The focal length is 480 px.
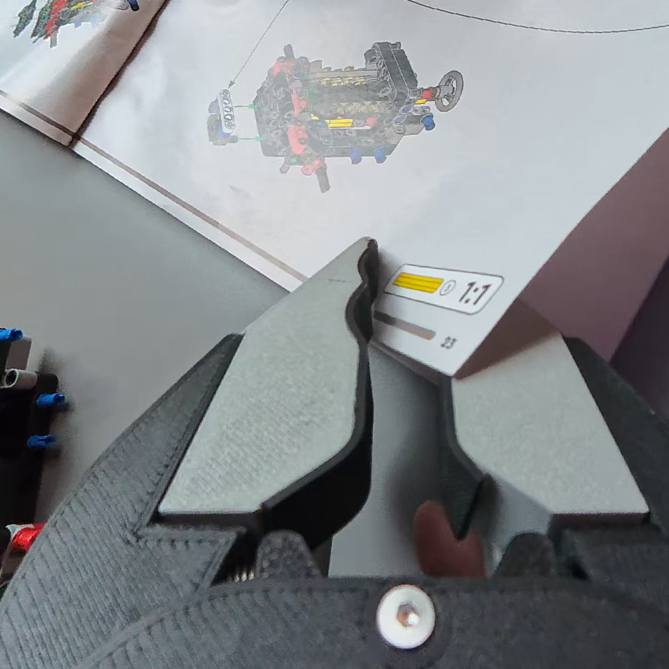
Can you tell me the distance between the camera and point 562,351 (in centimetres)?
8.7

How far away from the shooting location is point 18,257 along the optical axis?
0.828ft

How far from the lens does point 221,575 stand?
63 millimetres

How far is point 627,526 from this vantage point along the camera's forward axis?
6.1cm

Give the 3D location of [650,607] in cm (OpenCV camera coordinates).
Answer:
(3.6, 3.1, 5.3)

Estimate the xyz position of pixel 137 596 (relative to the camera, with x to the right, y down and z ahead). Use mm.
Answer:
(-22, 29, 62)

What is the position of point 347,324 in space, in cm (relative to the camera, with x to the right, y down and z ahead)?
(0.4, -0.3, 9.9)

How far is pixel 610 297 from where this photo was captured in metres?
0.122

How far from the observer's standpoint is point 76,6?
253mm

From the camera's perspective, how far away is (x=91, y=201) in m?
0.238

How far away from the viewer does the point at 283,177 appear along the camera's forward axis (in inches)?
7.29

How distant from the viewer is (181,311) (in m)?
0.200
